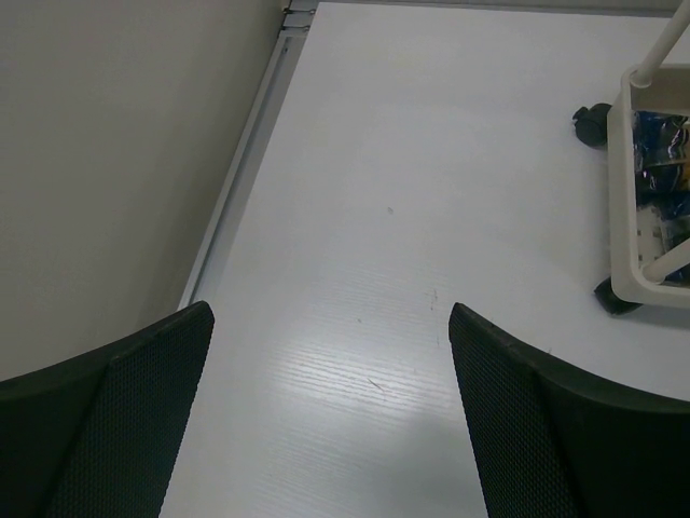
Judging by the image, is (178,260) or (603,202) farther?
(178,260)

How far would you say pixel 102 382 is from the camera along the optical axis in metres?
0.084

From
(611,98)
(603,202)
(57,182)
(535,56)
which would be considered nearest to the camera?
(57,182)

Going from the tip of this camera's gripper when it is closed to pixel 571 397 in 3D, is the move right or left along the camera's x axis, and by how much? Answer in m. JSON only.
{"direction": "right", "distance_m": 0.044}

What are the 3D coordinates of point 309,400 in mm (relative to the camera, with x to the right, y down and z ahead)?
(-31, 122, 375)

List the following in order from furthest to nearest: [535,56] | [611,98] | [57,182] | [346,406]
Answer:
1. [535,56]
2. [611,98]
3. [346,406]
4. [57,182]

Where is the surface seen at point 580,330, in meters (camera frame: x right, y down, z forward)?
(0.202, 0.058, 0.360)

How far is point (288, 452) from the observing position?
0.363 m

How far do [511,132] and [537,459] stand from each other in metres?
0.420

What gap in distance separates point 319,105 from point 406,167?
0.135 m

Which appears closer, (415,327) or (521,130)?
(415,327)

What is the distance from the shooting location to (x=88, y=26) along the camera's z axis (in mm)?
315

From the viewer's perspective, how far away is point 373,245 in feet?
1.370

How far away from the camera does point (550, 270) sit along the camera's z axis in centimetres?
38.2

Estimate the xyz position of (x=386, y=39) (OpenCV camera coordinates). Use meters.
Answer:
(0.050, -0.271, 0.509)

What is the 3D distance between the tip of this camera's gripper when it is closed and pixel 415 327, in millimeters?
247

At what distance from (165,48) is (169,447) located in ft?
1.304

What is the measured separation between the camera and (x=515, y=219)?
0.404 m

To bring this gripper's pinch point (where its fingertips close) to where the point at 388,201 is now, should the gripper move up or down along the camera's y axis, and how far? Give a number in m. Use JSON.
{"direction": "up", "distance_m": 0.079}

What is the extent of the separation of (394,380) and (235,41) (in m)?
0.428

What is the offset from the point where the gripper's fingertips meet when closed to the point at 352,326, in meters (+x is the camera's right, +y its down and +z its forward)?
(0.013, 0.042, 0.243)

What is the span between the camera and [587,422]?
6.3 centimetres

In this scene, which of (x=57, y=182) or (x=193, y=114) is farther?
(x=193, y=114)

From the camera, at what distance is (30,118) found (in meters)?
0.286

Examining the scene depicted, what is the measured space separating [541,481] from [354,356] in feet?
1.014

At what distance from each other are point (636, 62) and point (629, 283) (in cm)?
28.5

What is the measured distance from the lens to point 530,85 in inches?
17.83
